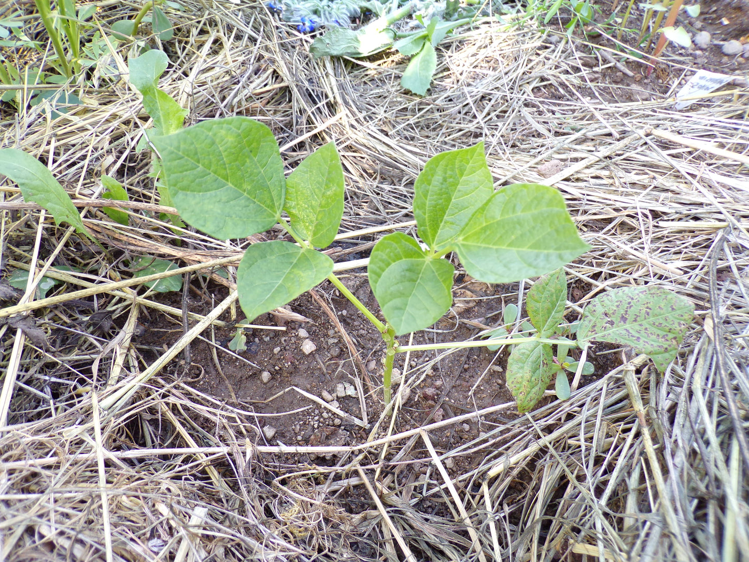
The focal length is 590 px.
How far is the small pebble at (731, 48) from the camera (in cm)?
76.4
